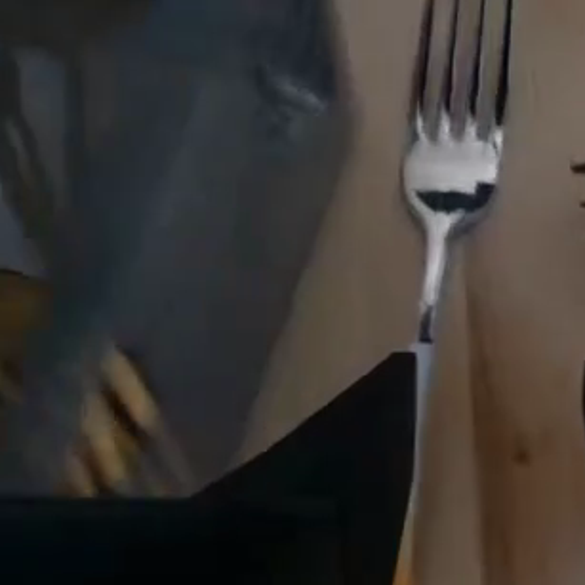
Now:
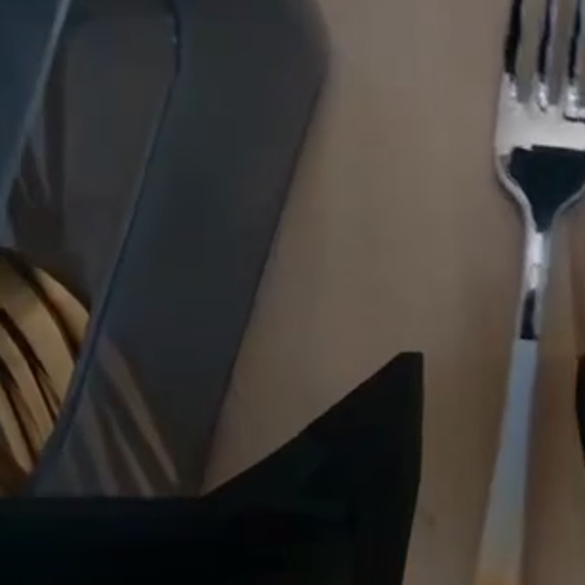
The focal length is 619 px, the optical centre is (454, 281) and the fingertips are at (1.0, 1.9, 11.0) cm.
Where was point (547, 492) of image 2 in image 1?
[439, 491]
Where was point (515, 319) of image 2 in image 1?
[416, 325]
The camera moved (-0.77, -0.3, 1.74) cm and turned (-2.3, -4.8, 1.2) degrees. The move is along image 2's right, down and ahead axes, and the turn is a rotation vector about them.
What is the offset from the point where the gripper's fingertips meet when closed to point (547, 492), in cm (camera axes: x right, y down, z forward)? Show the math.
Match in image 1: (439, 491)
Lens distortion: small
Without the rotation = (439, 491) rotated by (2.3, 4.8, -1.2) degrees = (495, 464)
Disparity in x = 495 - 547 = -52 px
Pixels from centre = 495 - 454 = 41 px
Depth = (focal length * move right - pixels from centre * move ahead) / disparity = (619 * (-0.77) - 41 * 1.74) / (-52) = (-476.63 - 71.34) / (-52) = -547.97 / (-52) = 10.5 cm
Right of the camera = (x - centre x) * depth / focal length = (547 - 454) * 10.5 / 619 = 1.6 cm
Down from the camera = (y - centre y) * depth / focal length = (492 - 281) * 10.5 / 619 = 3.6 cm
From the fingertips = (right, down, depth) - fingertips = (1.6, 3.6, 10.5) - (1.0, 1.9, 11.0) = (0.6, 1.7, -0.5) cm
Between the fingers? maybe
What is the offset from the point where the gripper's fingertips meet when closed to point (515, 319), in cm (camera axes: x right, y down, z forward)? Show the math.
Match in image 1: (416, 325)
Lens distortion: small
Without the rotation = (416, 325) rotated by (2.3, 4.8, -1.2) degrees = (469, 300)
Disparity in x = 469 - 515 = -46 px
Pixels from centre = 469 - 454 = 15 px
Depth = (focal length * move right - pixels from centre * move ahead) / disparity = (619 * (-0.77) - 15 * 1.74) / (-46) = (-476.63 - 26.1) / (-46) = -502.73 / (-46) = 10.9 cm
Right of the camera = (x - centre x) * depth / focal length = (515 - 454) * 10.9 / 619 = 1.1 cm
Down from the camera = (y - centre y) * depth / focal length = (319 - 281) * 10.9 / 619 = 0.7 cm
From the fingertips = (right, down, depth) - fingertips = (1.1, 0.7, 10.9) - (1.0, 1.9, 11.0) = (0.1, -1.2, -0.1) cm
Between the fingers? maybe
